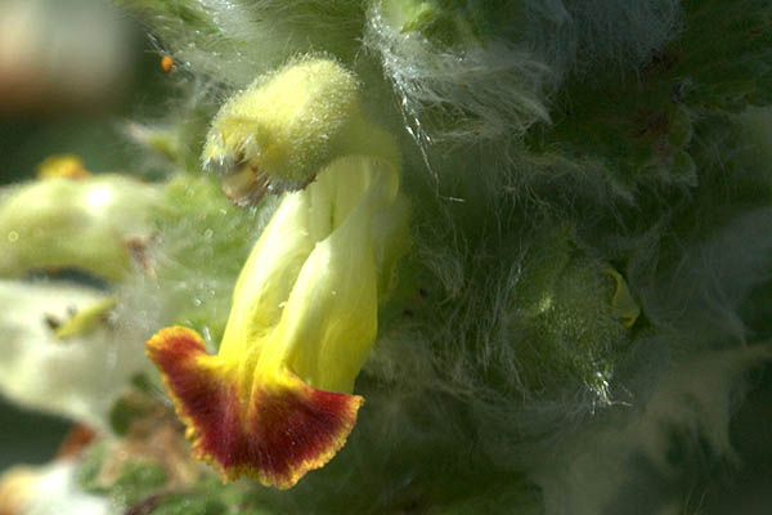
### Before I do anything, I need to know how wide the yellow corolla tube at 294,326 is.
0.6 centimeters

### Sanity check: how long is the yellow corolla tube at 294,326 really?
1.7 centimeters

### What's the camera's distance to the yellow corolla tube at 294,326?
7.3 centimeters

